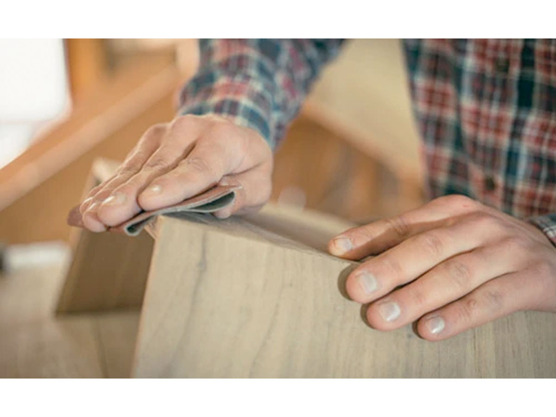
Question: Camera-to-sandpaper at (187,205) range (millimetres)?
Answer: approx. 643 millimetres

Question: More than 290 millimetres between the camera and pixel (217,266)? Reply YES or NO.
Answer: YES

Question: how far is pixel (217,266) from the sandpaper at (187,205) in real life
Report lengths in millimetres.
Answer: approx. 51 millimetres

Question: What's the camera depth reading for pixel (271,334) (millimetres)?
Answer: approx. 640 millimetres

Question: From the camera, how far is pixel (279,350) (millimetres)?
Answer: approx. 645 millimetres

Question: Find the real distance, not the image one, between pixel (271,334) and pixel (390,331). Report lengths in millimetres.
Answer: approx. 88 millimetres

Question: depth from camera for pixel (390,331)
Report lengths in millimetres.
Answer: approx. 667 millimetres

